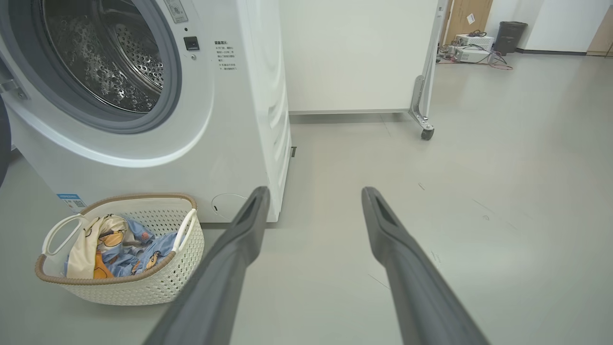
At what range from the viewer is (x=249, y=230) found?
3.37 inches

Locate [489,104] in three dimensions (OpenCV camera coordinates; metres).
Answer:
(0.997, -0.465, 1.243)

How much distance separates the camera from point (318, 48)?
2.987ft

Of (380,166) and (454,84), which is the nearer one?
(380,166)

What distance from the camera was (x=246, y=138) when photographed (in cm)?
46.8

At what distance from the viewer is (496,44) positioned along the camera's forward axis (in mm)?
2126

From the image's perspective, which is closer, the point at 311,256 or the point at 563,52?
the point at 311,256

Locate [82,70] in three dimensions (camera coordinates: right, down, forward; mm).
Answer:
(-519, -277, 518)

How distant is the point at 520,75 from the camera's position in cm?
164.4

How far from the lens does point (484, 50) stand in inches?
77.38

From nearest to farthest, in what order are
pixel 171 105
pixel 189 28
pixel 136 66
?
1. pixel 189 28
2. pixel 171 105
3. pixel 136 66

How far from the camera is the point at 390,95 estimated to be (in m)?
1.022

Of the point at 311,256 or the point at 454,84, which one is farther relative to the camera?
the point at 454,84

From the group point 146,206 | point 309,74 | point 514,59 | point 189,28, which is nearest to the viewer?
point 189,28

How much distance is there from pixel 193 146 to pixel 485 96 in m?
1.617

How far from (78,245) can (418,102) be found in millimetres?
1235

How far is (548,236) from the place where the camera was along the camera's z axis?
1.881 feet

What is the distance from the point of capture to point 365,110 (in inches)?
41.92

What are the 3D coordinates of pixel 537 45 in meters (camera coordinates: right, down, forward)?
(2.166, -1.357, 2.059)

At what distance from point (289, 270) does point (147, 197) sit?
15.02 inches

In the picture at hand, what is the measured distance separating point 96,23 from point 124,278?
25.14 inches

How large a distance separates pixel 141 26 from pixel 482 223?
1078mm

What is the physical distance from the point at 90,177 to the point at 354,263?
65.3cm
